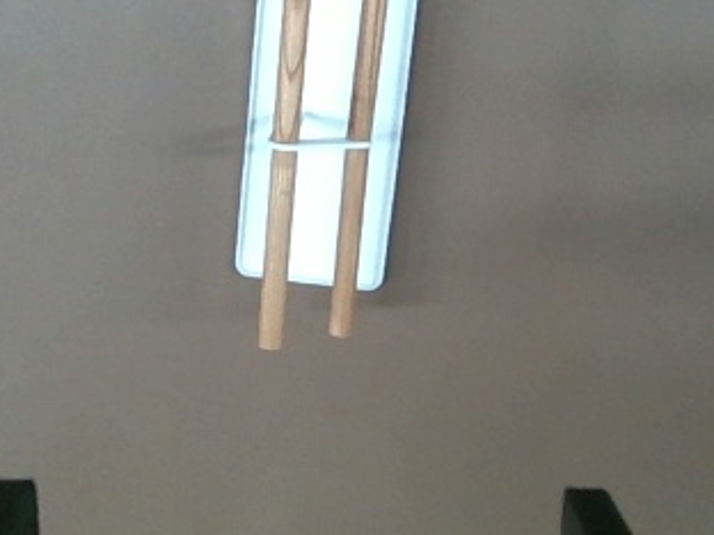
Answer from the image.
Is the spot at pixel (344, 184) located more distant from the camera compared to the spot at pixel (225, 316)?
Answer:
No
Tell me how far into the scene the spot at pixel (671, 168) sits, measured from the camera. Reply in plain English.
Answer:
61.2 centimetres.
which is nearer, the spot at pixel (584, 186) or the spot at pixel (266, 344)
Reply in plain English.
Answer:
That would be the spot at pixel (266, 344).
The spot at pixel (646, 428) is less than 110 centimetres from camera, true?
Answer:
Yes
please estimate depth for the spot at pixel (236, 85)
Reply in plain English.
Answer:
That's 60.2 centimetres.
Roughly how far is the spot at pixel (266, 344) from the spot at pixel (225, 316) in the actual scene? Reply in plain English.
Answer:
Best guess: 14.0 centimetres.
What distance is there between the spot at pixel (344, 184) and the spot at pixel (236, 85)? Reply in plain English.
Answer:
approx 13.2 centimetres
